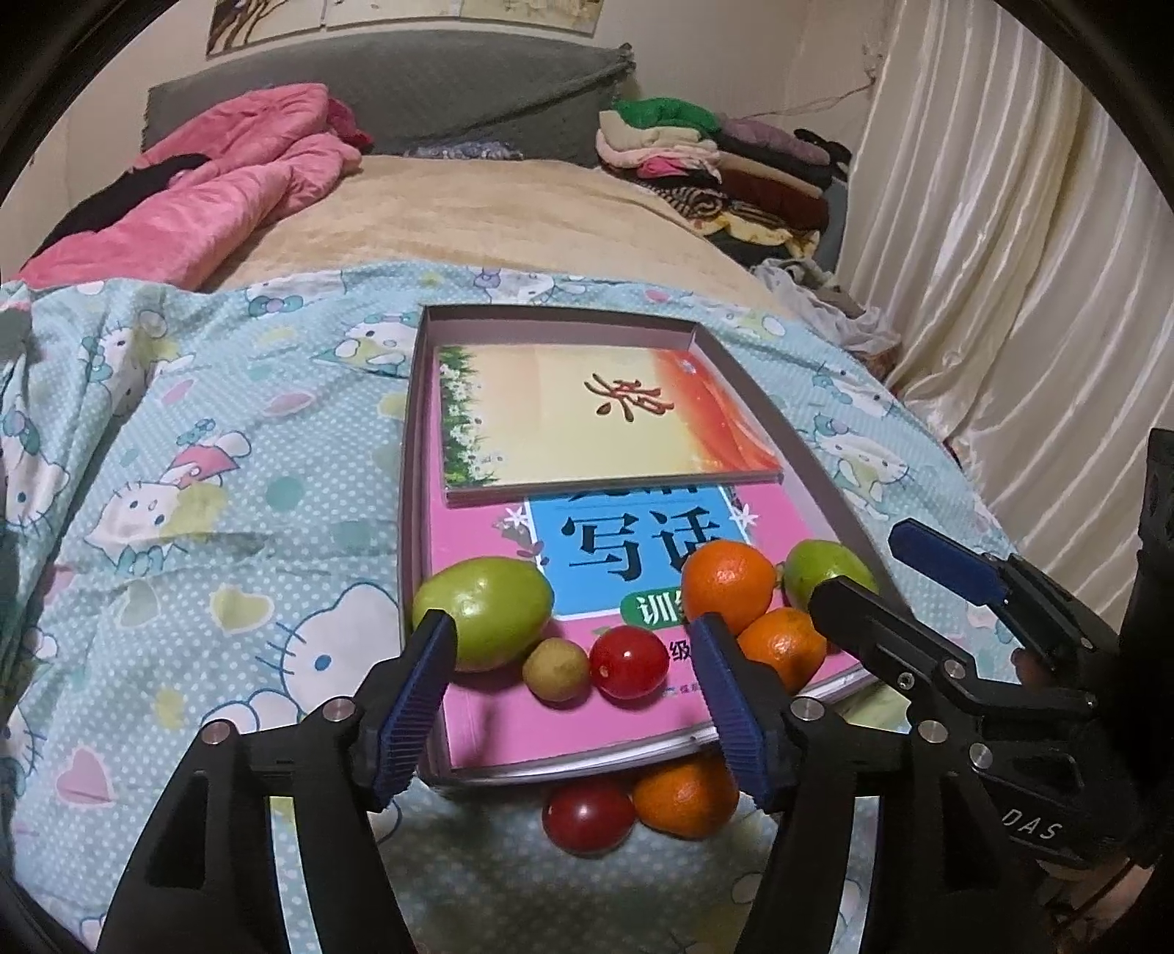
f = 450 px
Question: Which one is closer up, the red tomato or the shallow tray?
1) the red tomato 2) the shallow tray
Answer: 1

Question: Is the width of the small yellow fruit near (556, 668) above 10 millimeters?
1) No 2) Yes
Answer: 2

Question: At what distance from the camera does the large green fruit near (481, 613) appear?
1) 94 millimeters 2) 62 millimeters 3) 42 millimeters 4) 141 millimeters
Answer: 4

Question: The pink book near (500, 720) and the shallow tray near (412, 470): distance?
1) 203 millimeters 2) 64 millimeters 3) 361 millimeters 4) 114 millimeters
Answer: 4

